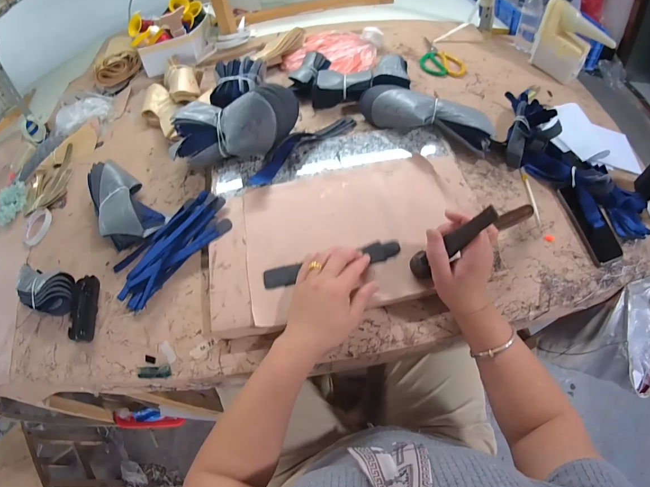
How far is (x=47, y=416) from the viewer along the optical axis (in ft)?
3.186

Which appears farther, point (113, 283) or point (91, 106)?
point (91, 106)

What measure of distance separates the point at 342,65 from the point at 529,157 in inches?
16.63

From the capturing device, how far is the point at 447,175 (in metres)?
0.497

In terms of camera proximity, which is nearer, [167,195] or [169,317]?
[169,317]

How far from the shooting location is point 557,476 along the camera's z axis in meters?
0.200

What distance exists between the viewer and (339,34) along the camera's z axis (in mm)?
714

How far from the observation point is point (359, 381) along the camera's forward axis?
81.0 cm

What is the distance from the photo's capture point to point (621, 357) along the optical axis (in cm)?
44.0

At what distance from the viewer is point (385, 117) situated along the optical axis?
563 mm

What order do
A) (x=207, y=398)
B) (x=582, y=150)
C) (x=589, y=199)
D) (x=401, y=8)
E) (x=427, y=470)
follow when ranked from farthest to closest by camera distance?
(x=401, y=8) > (x=207, y=398) > (x=582, y=150) > (x=589, y=199) > (x=427, y=470)

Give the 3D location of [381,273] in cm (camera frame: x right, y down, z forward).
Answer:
(7.2, 3.8, 43.5)

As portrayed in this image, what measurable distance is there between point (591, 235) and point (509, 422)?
20.33 inches

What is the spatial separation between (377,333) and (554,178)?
1.331ft

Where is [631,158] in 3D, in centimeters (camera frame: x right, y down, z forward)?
(64.1, -19.0, 49.8)

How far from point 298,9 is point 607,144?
85.5cm

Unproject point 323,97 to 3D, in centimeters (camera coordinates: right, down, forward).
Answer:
(-0.4, -27.0, 60.2)

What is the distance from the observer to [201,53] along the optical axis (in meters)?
0.720

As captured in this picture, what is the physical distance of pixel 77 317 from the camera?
444 millimetres

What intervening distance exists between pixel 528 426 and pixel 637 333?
1.170ft

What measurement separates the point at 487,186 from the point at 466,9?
70.4 cm

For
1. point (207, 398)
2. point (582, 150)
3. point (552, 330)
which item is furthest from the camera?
point (207, 398)
